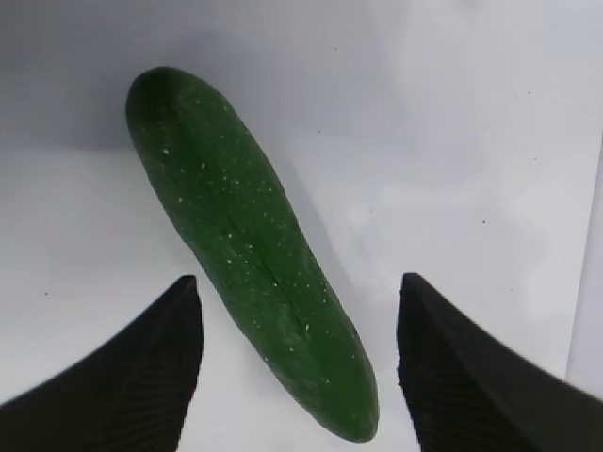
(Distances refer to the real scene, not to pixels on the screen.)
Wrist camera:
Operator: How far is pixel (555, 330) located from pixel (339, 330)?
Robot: 176 mm
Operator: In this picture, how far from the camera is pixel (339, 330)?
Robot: 178 mm
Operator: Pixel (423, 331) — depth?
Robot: 97 mm
